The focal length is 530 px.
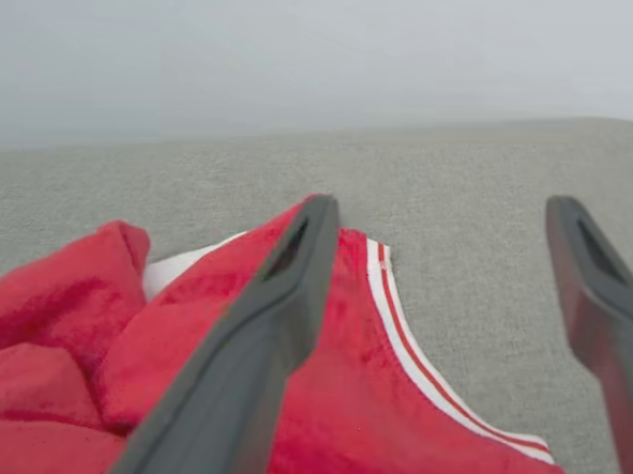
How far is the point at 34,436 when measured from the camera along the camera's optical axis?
0.713 ft

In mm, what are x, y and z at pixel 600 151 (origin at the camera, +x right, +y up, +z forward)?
(233, 70, 394)

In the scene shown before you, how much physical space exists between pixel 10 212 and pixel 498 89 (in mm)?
482

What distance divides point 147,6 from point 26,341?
16.02 inches

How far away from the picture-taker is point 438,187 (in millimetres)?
374

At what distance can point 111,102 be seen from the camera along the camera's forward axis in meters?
0.63

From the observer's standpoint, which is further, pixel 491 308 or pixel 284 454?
pixel 491 308

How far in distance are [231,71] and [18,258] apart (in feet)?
1.01

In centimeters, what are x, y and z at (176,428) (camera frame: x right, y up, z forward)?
(-1.6, -2.3, 7.0)

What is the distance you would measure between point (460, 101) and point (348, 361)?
1.411 ft

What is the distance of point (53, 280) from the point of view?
0.27m

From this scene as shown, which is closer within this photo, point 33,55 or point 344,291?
point 344,291

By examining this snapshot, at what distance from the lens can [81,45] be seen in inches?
23.24

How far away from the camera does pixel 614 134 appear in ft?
1.36

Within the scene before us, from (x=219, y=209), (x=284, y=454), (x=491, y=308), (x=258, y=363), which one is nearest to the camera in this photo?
(x=258, y=363)

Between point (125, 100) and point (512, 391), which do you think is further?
point (125, 100)

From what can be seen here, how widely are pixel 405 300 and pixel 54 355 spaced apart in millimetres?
167

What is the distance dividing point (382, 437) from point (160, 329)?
0.356 feet

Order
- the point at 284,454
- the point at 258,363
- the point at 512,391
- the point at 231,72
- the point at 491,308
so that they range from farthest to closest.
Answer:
the point at 231,72 > the point at 491,308 > the point at 512,391 > the point at 284,454 > the point at 258,363

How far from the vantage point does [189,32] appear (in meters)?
0.57

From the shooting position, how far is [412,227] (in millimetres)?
344

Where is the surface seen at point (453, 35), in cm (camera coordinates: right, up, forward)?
(14.8, 22.2, 54.3)

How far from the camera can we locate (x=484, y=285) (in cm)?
30.2
